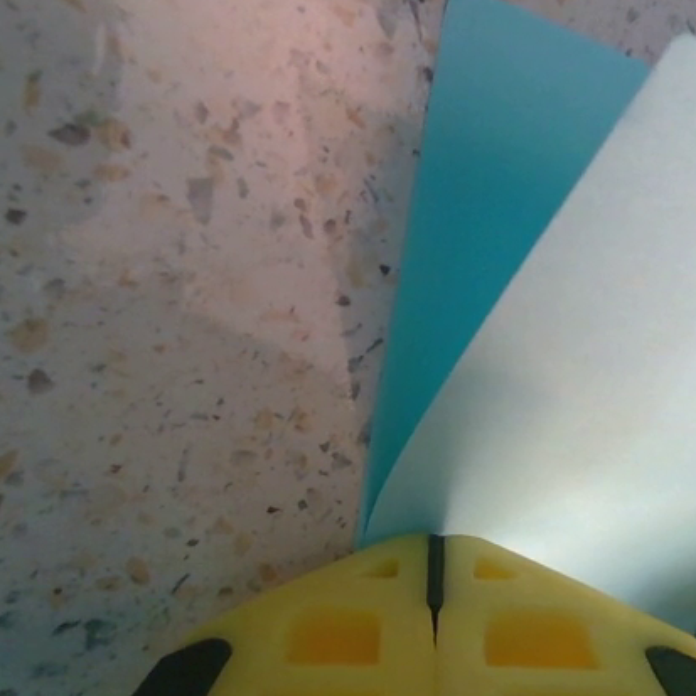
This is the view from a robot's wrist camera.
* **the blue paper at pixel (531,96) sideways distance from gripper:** 11 mm to the right.
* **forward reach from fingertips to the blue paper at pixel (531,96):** 18 mm.
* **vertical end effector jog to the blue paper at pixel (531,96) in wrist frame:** 61 mm up.
